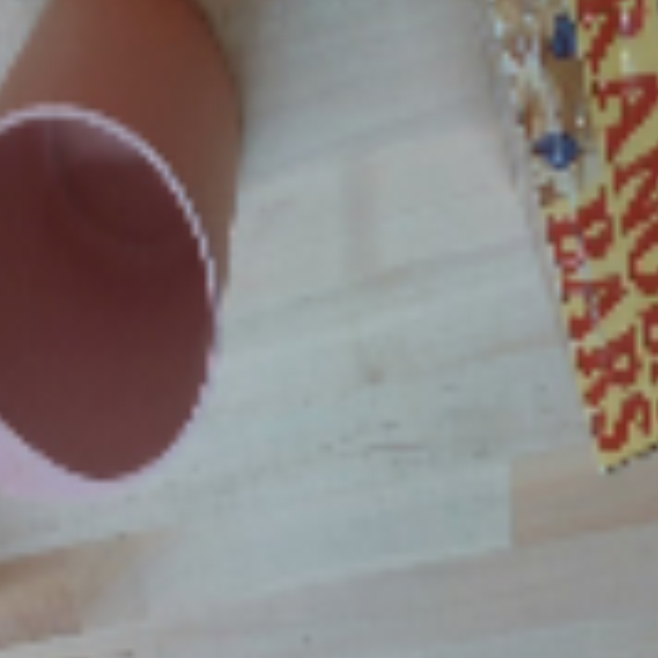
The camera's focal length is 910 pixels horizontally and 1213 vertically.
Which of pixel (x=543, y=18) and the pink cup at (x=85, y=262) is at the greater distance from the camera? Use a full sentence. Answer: Of the pair pixel (x=543, y=18) and the pink cup at (x=85, y=262), the one farther out is the pink cup at (x=85, y=262).
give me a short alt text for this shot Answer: A pinkish cup with its open end facing the camera and a printed snack package on a pale wooden surface.
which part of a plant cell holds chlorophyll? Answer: The chloroplasts
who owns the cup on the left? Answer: Can't tell who owns it from a photo.
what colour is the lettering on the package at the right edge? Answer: Red
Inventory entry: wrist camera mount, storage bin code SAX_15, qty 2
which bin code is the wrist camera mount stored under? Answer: The wrist camera mount is stored under bin code SAX_15.
